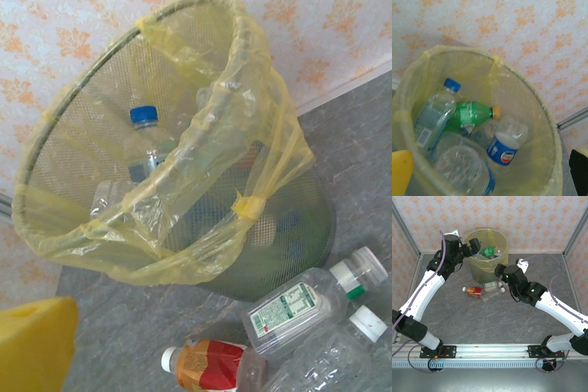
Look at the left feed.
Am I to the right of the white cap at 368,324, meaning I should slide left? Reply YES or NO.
NO.
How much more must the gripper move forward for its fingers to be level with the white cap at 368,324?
14.9cm.
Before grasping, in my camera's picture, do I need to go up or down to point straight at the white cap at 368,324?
Down.
